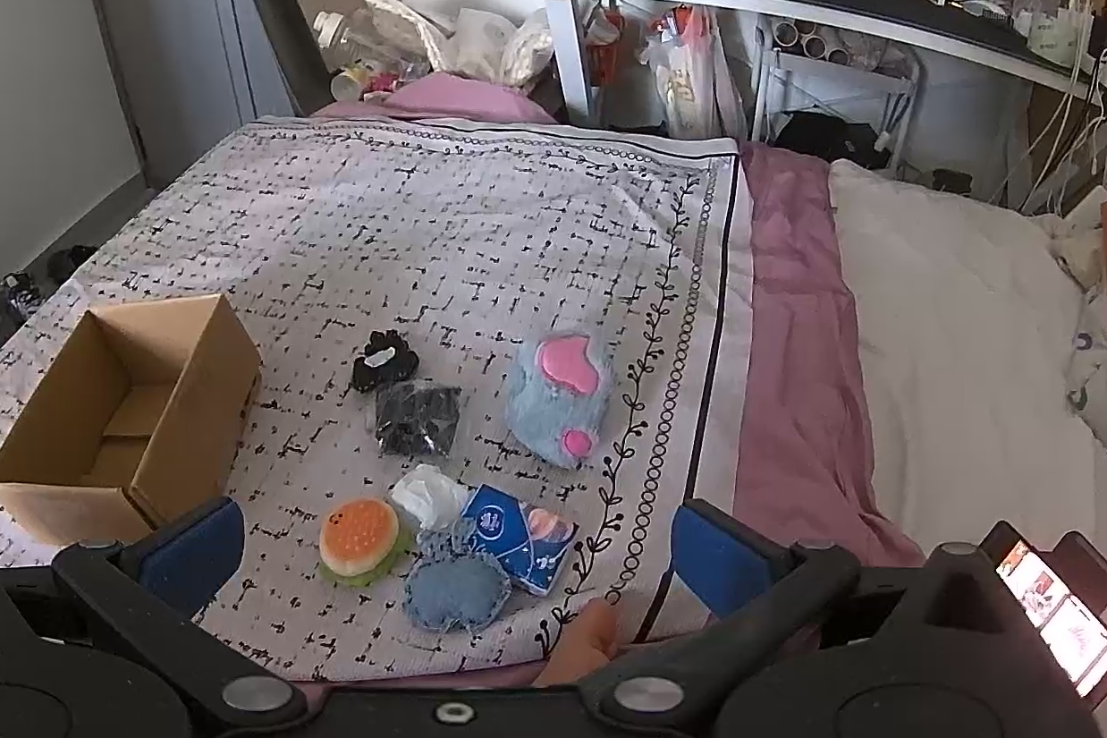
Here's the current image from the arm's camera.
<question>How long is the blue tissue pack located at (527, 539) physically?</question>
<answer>I'd say 2.7 inches.</answer>
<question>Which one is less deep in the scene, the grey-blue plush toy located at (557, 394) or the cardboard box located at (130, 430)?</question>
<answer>The grey-blue plush toy, by the look of it.</answer>
